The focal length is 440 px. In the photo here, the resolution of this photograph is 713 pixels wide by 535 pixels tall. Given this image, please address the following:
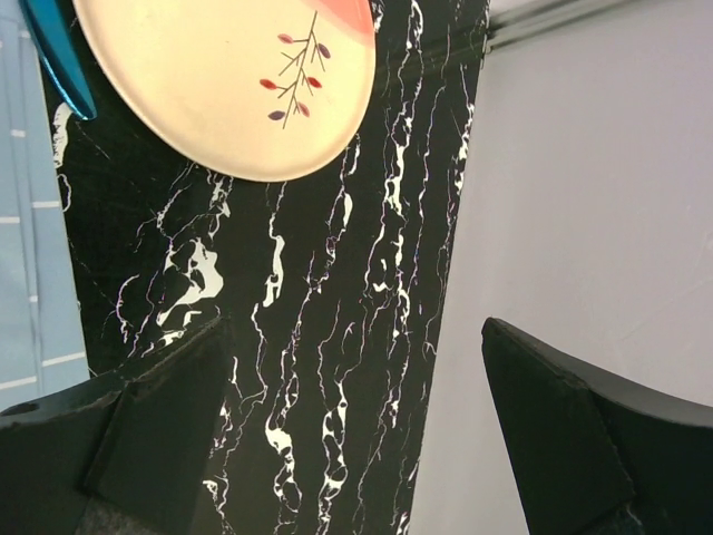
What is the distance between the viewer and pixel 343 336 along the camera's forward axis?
0.369 meters

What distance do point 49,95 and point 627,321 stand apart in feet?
1.455

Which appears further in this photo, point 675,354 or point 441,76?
point 441,76

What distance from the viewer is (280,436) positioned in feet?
1.096

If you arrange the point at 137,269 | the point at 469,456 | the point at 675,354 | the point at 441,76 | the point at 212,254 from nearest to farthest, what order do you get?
the point at 137,269, the point at 212,254, the point at 675,354, the point at 441,76, the point at 469,456

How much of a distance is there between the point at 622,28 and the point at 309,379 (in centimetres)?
44.4

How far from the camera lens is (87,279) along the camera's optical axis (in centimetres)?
24.1

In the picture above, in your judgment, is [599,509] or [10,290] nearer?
[599,509]

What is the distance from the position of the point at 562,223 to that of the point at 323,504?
34.3cm

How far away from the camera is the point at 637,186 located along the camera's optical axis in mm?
389

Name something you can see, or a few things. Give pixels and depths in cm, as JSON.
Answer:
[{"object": "blue utensil", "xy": [55, 57], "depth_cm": 22.1}, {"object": "plate", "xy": [224, 78], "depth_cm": 27.6}]

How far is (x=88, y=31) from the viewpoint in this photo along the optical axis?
0.731 feet

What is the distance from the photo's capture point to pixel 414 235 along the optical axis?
42.0 cm

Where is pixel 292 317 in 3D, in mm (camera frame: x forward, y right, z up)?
(334, -52, -34)

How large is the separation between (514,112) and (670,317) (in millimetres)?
269

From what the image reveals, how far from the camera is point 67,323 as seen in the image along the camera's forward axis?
0.773 feet

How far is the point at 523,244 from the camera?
18.01 inches

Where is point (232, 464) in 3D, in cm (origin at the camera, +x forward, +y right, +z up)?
(30.9, -9.2, -13.7)
